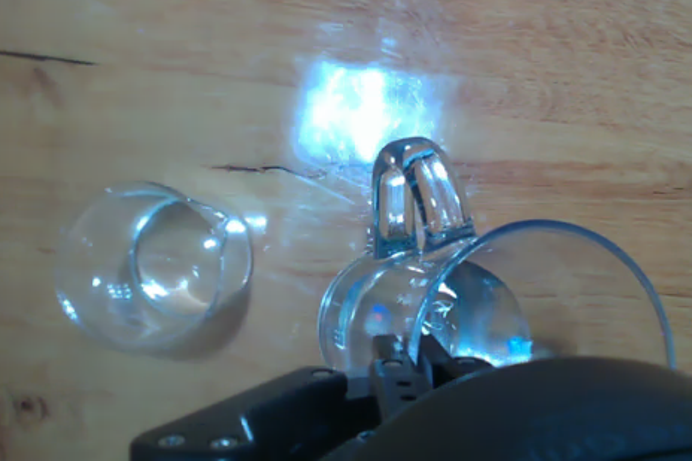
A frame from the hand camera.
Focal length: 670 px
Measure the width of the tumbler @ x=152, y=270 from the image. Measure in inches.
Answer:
About 5.3 inches.
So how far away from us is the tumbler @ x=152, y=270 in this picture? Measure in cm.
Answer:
Roughly 45.4 centimetres from the viewpoint.
